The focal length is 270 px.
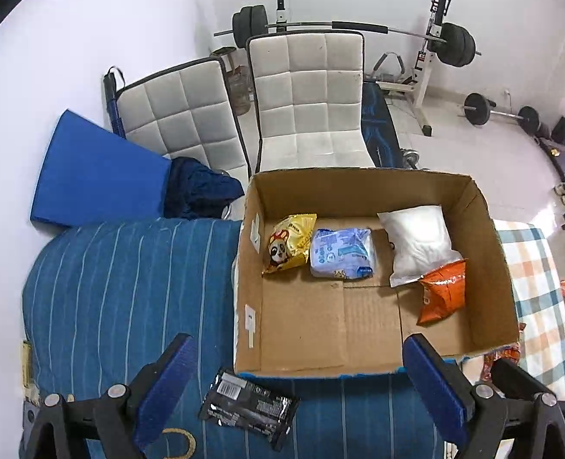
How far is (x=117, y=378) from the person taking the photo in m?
0.32

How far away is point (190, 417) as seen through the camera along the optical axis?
0.983 ft

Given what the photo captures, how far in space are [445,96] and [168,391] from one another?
2.63 m

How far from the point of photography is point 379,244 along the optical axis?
1.346ft

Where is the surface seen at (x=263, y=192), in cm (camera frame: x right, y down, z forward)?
(-2.9, -5.6, 39.2)

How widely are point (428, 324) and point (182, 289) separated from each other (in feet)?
1.29

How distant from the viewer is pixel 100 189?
1.950 ft

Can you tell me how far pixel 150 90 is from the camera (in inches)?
27.15

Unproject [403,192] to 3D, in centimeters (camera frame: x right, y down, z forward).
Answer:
(18.8, -6.1, 38.0)

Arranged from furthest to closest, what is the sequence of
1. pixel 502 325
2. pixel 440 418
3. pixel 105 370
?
pixel 105 370
pixel 502 325
pixel 440 418

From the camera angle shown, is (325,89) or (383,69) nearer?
(325,89)

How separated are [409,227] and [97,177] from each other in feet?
2.45

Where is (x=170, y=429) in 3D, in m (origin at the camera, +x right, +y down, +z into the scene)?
(-0.179, 0.296, 0.287)

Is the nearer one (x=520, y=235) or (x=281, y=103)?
(x=520, y=235)

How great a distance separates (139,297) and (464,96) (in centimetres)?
270.6

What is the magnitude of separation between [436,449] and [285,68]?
1.10m

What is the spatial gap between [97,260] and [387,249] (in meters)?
0.53

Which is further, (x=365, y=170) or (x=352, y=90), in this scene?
(x=352, y=90)

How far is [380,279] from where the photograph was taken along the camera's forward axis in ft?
1.25

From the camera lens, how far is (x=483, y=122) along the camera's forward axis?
1.60 meters

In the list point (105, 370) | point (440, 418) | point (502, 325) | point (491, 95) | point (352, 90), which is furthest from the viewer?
point (491, 95)

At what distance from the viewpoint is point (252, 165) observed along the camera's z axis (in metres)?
1.08

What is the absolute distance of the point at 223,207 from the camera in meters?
0.84
